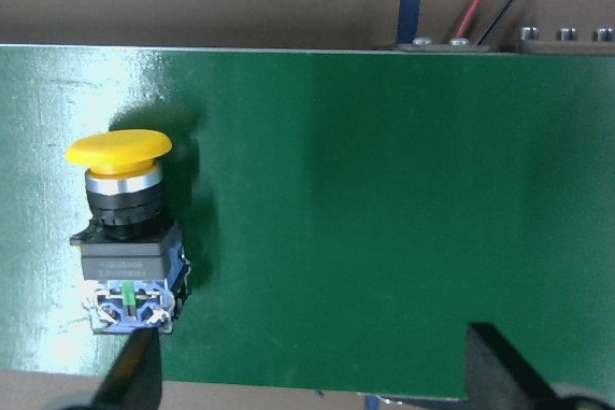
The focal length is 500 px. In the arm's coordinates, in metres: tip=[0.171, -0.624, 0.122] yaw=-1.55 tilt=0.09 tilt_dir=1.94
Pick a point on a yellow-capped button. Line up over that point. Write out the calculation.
Yellow-capped button: at (126, 151)
Where the gripper would land: (311, 271)
Error right in the image ≈ -0.067 m
Error up in the image ≈ 0.056 m
Image right, in the arm's axes = (cos(yaw), sin(yaw)) = (cos(-1.55), sin(-1.55)) = (0.021, -1.000)
Image up, in the arm's axes = (-sin(yaw), cos(yaw)) = (1.000, 0.021)
Move = error right * image right + error up * image up = -0.067 * (0.021, -1.000) + 0.056 * (1.000, 0.021) = (0.055, 0.068) m
Goal = tip + move = (0.171, -0.624) + (0.055, 0.068) = (0.226, -0.556) m
Distance to move = sqrt(0.055^2 + 0.068^2) = 0.087 m
Already lined up (within 0.02 m)? 0.087 >= 0.02, so no
